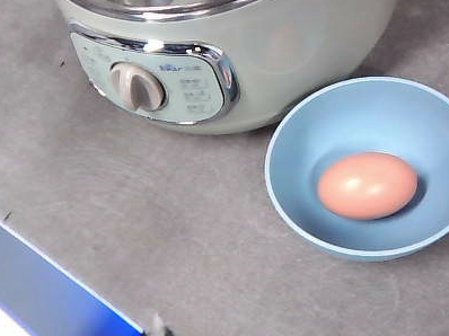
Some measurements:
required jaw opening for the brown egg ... 4.3 cm.
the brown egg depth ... 32.1 cm.
